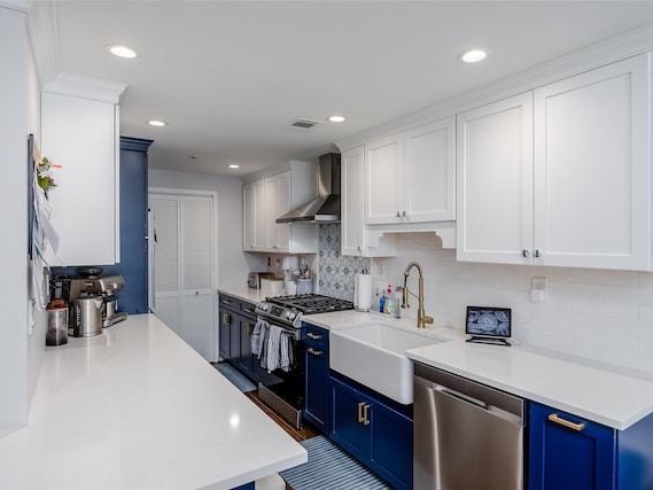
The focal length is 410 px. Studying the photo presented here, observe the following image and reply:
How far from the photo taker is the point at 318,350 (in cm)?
306

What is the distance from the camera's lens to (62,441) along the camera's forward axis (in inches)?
51.4

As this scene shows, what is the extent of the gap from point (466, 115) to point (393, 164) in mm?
664

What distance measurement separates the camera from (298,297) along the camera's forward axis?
411 cm

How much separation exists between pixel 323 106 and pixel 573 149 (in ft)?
4.67

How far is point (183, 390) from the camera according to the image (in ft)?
5.63

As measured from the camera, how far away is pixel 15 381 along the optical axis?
4.45ft

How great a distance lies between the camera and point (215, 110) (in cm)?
266

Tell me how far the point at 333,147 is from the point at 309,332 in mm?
1650

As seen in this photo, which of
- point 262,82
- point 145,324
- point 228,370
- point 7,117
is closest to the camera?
point 7,117

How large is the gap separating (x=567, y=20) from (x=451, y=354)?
158 centimetres

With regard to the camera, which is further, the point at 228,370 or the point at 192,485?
the point at 228,370

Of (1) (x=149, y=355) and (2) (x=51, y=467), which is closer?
(2) (x=51, y=467)

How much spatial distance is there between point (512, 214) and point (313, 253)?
8.56 ft

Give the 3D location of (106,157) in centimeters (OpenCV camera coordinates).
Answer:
(-116, -46, 222)

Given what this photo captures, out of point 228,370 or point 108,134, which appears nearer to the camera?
point 108,134

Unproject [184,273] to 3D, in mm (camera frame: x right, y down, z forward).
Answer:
(-1693, 343, 4975)

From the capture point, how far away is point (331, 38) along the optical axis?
5.59 ft

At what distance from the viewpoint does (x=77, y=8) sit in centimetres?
153

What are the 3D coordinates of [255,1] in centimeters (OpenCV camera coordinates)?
(-25, -85, 145)

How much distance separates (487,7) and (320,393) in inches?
102

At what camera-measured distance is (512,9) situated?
57.7 inches

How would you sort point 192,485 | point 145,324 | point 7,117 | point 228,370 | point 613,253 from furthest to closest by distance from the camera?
point 228,370 → point 145,324 → point 613,253 → point 7,117 → point 192,485
